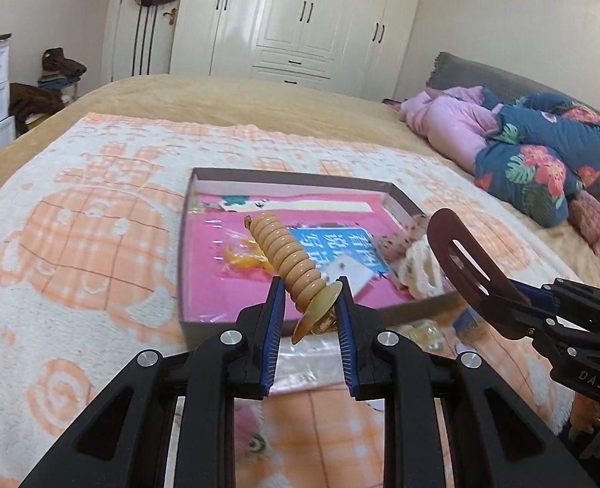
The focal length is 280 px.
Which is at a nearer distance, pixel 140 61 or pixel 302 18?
pixel 302 18

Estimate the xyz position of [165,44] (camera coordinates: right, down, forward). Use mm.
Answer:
(-1459, -2052, 2082)

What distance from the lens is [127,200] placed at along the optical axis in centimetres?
28.8

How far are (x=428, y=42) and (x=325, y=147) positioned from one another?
8.284 feet

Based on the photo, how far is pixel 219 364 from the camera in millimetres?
69

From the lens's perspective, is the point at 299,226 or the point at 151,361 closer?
the point at 151,361

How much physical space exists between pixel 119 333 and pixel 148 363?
14.3 centimetres

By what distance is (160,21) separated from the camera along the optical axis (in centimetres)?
189.0

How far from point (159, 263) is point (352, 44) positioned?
2.838m

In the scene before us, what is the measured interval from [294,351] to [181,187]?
26.8 cm

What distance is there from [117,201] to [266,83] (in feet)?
4.468

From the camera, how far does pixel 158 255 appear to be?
0.243 metres

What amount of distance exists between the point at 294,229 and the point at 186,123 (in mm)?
421

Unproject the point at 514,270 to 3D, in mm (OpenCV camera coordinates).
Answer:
(351, 52, 351)

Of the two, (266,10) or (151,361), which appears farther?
(266,10)

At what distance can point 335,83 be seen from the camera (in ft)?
7.939

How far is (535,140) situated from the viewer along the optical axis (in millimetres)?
566

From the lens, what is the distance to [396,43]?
2.208m

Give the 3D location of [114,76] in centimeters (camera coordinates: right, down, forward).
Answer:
(-212.2, -181.1, 214.3)

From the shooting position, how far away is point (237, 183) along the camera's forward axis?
1.134 feet

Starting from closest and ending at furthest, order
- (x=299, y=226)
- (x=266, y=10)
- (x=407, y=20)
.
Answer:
(x=299, y=226), (x=266, y=10), (x=407, y=20)

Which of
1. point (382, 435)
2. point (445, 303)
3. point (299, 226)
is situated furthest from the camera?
point (299, 226)

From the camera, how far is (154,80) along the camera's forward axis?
1036 mm
